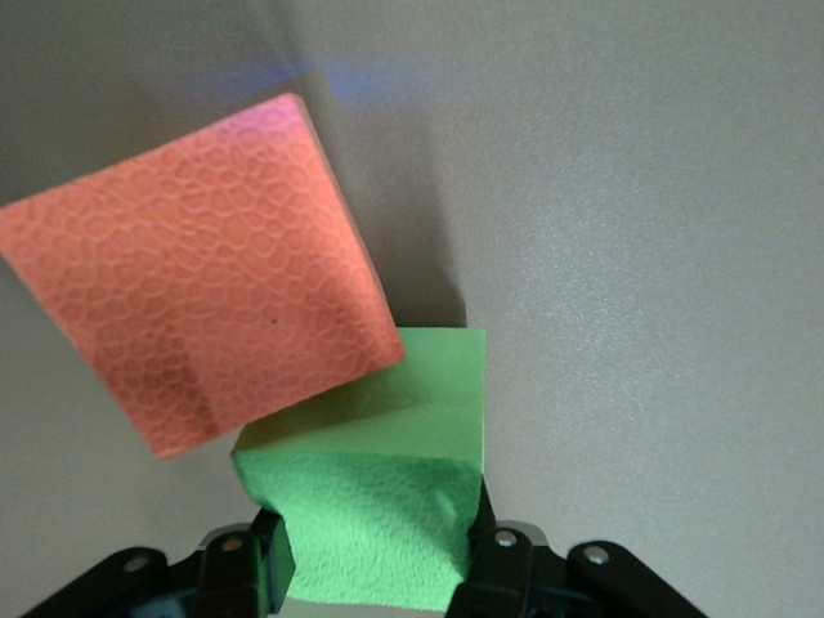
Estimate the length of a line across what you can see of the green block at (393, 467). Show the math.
Real span ≈ 5.6 cm
Edge pixels: (234, 464), (481, 470)
Span in the image = √((481 - 234)² + (470 - 464)²) = 247 px
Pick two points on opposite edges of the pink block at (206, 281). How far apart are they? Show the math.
Real span ≈ 6.1 cm
Edge pixels: (69, 339), (352, 221)
Span in the image = √((352 - 69)² + (339 - 221)²) = 307 px
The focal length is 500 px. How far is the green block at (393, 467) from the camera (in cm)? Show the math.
Depth = focal length · real span / span in the image = 500 · 5.6 / 247 = 11.3 cm
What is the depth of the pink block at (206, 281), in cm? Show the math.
Depth = focal length · real span / span in the image = 500 · 6.1 / 307 = 9.9 cm
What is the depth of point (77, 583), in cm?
9.9
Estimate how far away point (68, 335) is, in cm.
9.9
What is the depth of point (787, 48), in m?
0.14
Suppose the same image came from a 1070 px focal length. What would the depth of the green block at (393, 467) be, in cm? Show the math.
Depth = focal length · real span / span in the image = 1070 · 5.6 / 247 = 24.3 cm
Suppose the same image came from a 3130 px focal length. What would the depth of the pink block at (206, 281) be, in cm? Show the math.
Depth = focal length · real span / span in the image = 3130 · 6.1 / 307 = 62.2 cm
